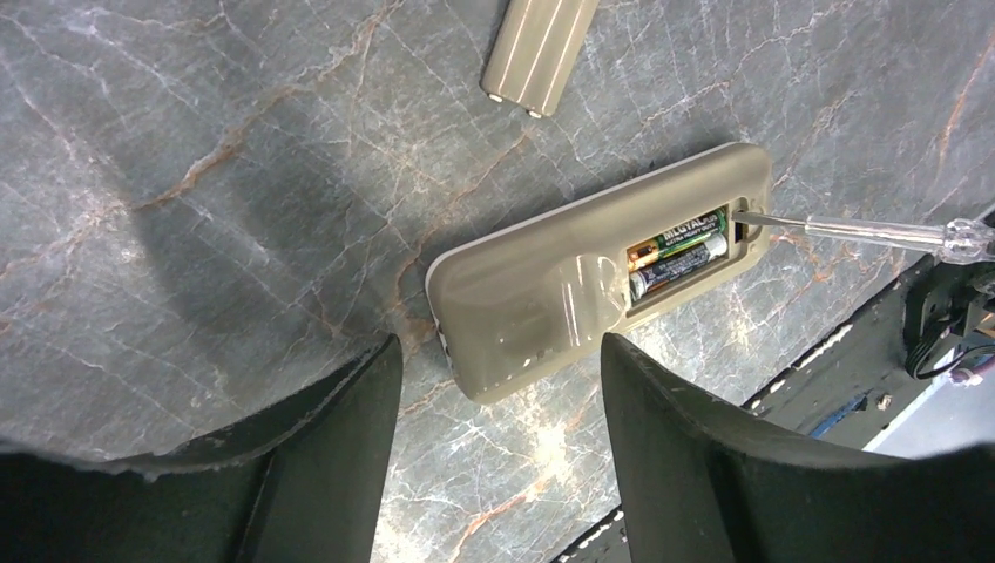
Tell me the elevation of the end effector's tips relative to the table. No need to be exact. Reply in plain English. The tips are 17 mm up.
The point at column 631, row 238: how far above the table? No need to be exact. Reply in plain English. It's 20 mm up.
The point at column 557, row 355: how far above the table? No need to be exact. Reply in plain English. It's 22 mm up.
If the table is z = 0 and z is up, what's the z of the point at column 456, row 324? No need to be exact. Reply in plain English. Its height is 17 mm.
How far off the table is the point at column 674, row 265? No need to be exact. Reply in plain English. Its height is 19 mm.
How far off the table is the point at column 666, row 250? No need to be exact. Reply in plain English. It's 20 mm up.
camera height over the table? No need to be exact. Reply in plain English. It's 135 mm up.
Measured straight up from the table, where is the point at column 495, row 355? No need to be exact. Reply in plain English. It's 20 mm up.
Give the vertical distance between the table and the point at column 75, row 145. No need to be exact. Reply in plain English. Its height is 0 mm.
